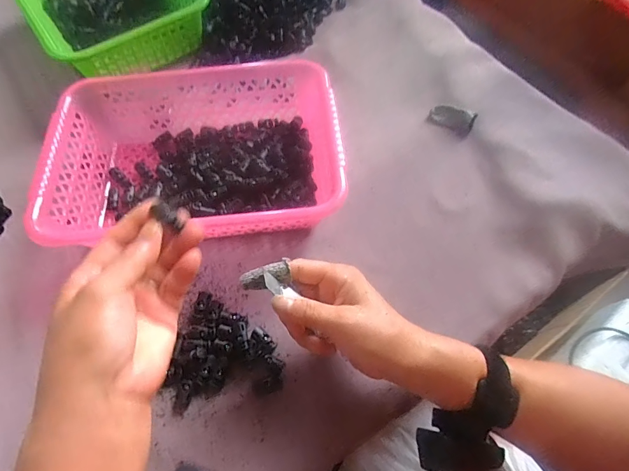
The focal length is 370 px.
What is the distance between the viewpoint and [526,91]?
50.6cm

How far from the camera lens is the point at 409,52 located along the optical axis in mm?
538

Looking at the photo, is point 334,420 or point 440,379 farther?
point 334,420

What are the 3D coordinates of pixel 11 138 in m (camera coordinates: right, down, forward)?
(-0.414, -0.133, 0.510)

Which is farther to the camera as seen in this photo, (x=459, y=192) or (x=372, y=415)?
(x=459, y=192)

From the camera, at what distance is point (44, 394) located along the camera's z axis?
19.2 cm

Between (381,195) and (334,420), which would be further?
(381,195)

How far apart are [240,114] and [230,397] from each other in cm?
33.9

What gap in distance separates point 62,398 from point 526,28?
5.625 ft

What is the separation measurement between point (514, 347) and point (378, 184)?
56.4cm

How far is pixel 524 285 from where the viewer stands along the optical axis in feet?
1.303

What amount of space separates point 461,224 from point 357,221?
0.388 ft

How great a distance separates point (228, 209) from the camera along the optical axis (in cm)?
41.8

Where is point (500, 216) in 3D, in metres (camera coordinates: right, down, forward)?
(0.210, -0.021, 0.421)

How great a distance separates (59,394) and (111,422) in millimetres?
30

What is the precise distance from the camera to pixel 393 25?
0.564 m

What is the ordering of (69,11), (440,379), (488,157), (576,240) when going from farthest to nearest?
(69,11), (488,157), (576,240), (440,379)

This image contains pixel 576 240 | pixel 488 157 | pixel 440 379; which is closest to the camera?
pixel 440 379

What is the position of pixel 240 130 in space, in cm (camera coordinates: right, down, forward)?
(-9.8, -13.9, 49.1)

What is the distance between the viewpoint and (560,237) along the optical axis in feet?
1.307

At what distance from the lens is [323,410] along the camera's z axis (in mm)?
340

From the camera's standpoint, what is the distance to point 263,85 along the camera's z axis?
0.465 meters

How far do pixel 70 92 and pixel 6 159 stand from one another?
152 mm
